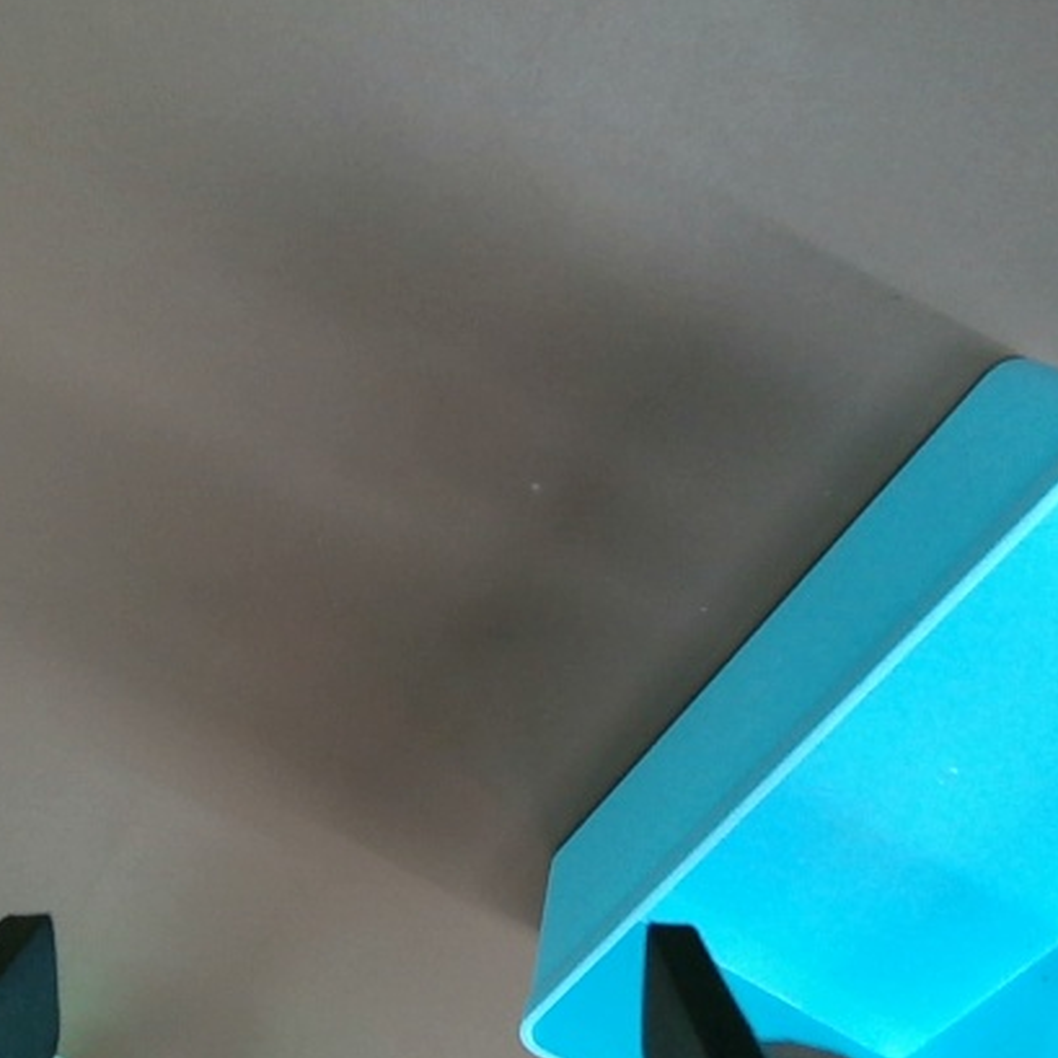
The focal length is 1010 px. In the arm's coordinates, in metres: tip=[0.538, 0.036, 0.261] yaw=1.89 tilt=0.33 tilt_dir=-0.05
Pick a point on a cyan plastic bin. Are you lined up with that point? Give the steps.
Cyan plastic bin: pixel (945, 826)
Spot straight below the gripper: (472, 458)
Gap right in the image ≈ 0.216 m
Gap up in the image ≈ -0.166 m
Image right, in the arm's axes = (cos(yaw), sin(yaw)) = (cos(1.89), sin(1.89)) = (-0.314, 0.949)
Image up, in the arm's axes = (-sin(yaw), cos(yaw)) = (-0.949, -0.314)
Move = gap right × image right + gap up × image up = 0.216 × (-0.314, 0.949) + (-0.166) × (-0.949, -0.314) = (0.090, 0.257) m
Target = tip + move = (0.538, 0.036) + (0.090, 0.257) = (0.628, 0.293) m
Length of the move = √(0.090² + 0.257²) = 0.272 m
Lined up (within 0.02 m)? 0.272 ≥ 0.02, so no
